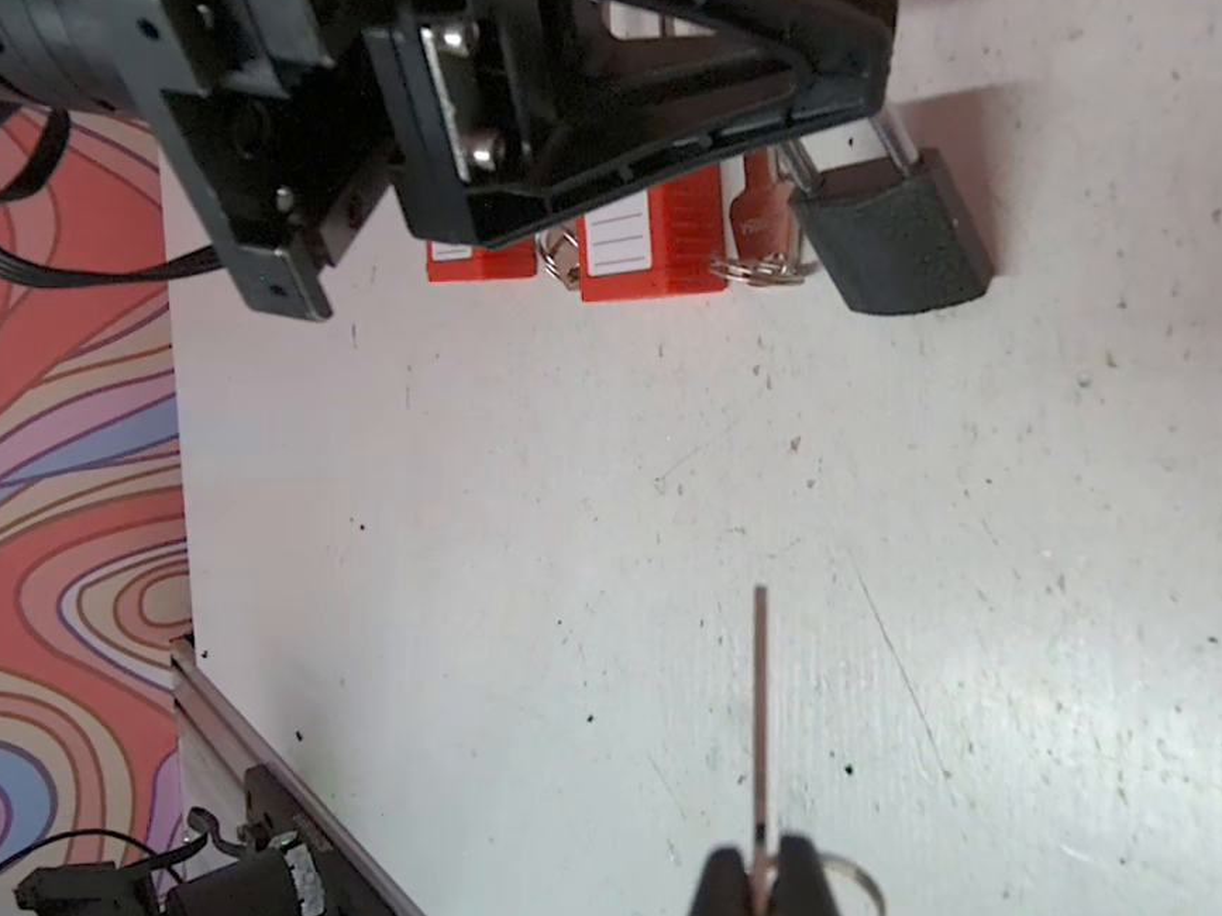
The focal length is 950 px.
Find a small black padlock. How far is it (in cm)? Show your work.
Location: (890, 227)
Edge pixels: (809, 243), (960, 197)
Span in pixels = sqrt((960 - 809)^2 + (243 - 197)^2) = 158 px
Real span ≈ 3.0 cm
Depth = focal length * real span / span in pixels = 950 * 3.0 / 158 = 18.0 cm
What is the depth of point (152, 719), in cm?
72.3
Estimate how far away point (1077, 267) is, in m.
0.17
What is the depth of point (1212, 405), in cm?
15.7
